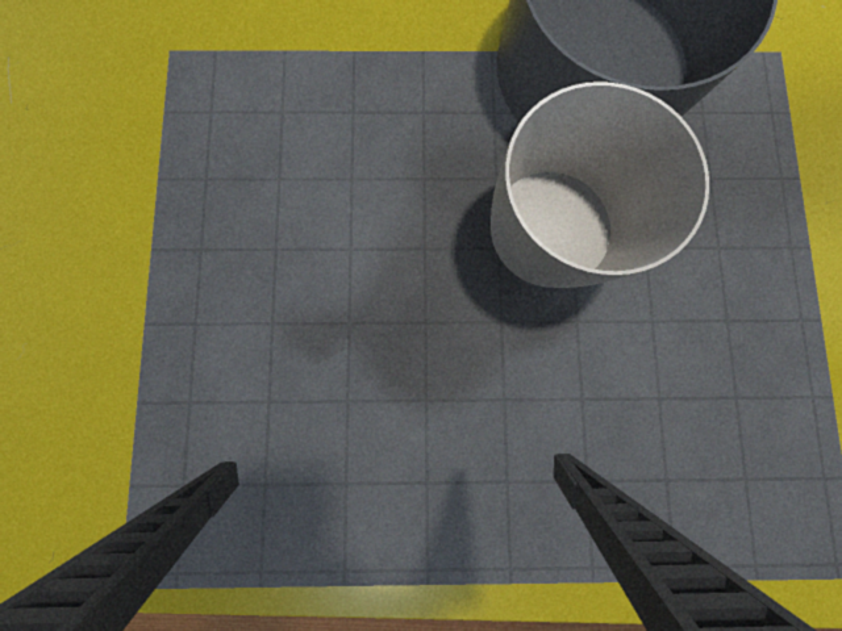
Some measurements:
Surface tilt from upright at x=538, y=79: 0 deg
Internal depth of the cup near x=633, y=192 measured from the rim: 6 cm
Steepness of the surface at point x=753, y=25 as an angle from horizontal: 90 deg
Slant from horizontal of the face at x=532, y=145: 83 deg
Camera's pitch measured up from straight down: 7 deg
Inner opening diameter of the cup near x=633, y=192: 8 cm
